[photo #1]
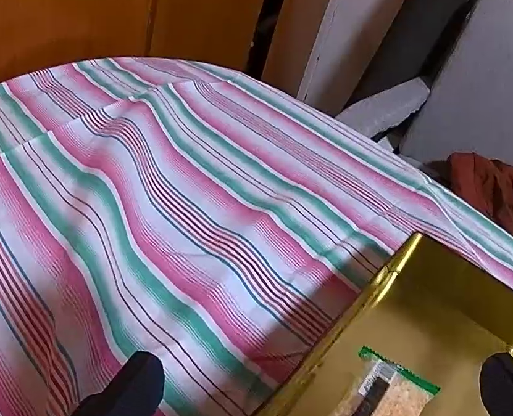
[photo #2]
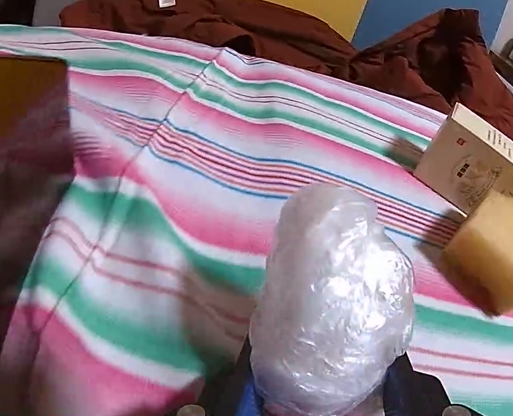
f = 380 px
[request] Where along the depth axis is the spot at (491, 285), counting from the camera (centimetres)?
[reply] 16.5
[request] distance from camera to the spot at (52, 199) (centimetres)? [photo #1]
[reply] 30.5
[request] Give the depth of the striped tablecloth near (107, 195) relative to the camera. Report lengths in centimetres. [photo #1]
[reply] 29.0
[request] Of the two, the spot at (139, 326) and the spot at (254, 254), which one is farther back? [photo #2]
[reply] spot at (254, 254)
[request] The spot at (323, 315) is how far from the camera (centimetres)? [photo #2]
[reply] 8.8
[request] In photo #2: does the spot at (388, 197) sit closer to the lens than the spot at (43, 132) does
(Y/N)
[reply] N.
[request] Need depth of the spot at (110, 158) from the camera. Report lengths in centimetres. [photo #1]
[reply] 32.8
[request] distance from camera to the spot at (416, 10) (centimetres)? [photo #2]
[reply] 74.0
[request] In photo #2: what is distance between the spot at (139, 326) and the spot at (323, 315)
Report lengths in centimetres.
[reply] 6.3
